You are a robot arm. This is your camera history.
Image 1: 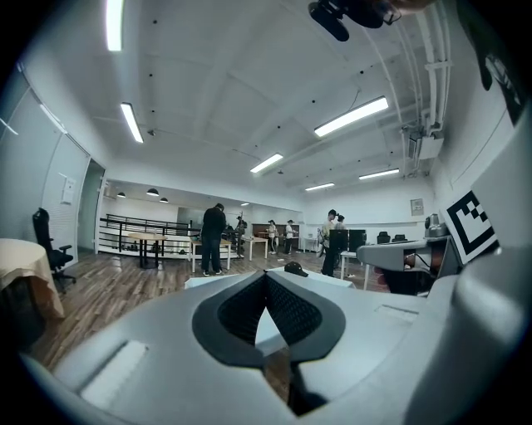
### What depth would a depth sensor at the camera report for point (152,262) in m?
2.43

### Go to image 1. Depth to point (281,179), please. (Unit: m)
5.53

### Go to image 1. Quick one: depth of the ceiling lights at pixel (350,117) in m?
1.33

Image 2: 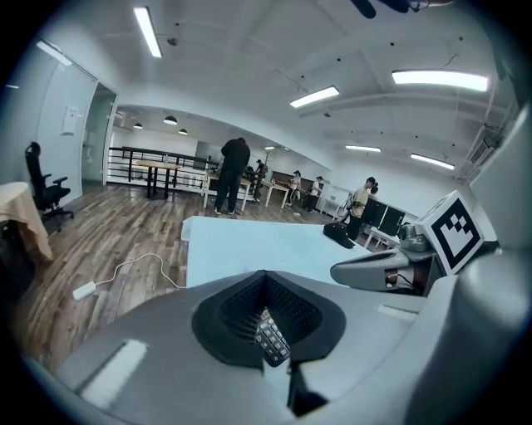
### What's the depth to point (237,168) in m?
2.25

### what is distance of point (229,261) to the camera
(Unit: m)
0.39

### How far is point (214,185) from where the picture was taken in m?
3.62

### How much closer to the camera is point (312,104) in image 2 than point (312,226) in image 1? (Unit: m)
3.05

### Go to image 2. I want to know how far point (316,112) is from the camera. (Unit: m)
3.04

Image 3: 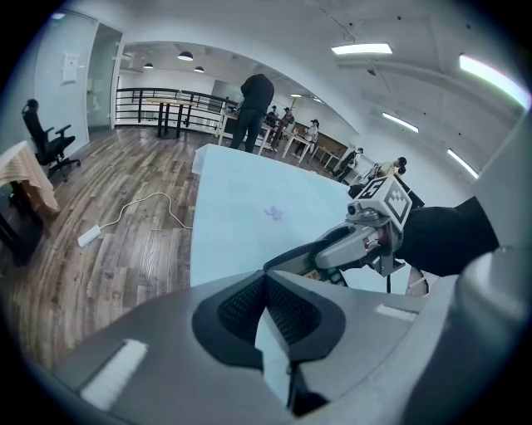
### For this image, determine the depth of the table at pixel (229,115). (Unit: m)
1.87

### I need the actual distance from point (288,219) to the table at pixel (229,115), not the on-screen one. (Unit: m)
2.41

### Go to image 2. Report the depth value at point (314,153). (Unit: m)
4.60

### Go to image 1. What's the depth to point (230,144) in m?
3.48

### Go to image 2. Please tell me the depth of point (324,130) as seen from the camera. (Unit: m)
4.07

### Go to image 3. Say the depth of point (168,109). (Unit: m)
1.72

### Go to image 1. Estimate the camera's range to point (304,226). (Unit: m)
6.25

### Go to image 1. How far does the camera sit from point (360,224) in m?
4.31

